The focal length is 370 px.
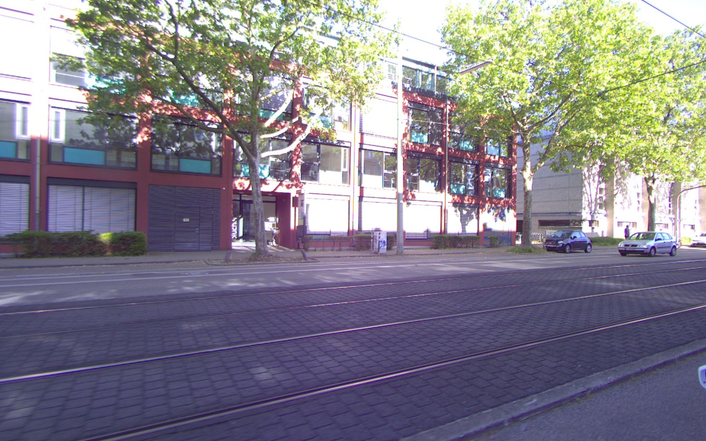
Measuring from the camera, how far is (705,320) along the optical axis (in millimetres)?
5546

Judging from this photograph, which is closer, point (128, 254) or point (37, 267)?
point (37, 267)

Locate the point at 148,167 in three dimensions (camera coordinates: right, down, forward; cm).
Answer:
(-956, -236, 1743)

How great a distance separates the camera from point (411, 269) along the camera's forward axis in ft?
38.8

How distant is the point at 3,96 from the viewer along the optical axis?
1517 centimetres

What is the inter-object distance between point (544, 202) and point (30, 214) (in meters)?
40.1

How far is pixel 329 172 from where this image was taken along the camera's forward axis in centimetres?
2241

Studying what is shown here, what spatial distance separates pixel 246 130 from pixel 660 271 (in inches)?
572

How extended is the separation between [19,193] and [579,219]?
133ft

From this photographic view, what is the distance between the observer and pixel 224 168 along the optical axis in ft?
62.9

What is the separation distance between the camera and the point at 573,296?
7.18 m

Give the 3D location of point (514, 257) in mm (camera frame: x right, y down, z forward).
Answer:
(7669, 1694, 17643)

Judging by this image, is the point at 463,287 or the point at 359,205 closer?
the point at 463,287

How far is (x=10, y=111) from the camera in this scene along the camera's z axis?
1850 centimetres

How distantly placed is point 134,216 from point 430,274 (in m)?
14.3

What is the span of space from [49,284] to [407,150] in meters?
20.8

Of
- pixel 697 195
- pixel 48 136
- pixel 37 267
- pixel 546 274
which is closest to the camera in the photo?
pixel 546 274

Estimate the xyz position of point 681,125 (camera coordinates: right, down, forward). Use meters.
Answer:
(31.62, -8.78, 35.57)

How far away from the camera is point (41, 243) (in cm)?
1436

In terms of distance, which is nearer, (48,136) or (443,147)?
(48,136)

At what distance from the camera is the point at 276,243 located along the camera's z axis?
21.4 m

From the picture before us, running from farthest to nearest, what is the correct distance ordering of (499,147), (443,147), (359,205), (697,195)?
(697,195) > (499,147) > (443,147) > (359,205)

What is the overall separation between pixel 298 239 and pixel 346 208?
4.33 meters
